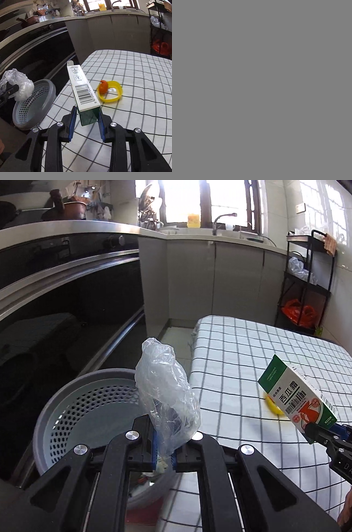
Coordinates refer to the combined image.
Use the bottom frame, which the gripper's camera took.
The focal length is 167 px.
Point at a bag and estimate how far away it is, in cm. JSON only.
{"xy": [166, 396], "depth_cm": 7.8}
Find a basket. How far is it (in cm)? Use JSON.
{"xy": [88, 410], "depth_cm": 34.6}
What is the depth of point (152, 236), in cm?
71.0
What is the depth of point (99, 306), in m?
0.478
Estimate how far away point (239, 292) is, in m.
1.073
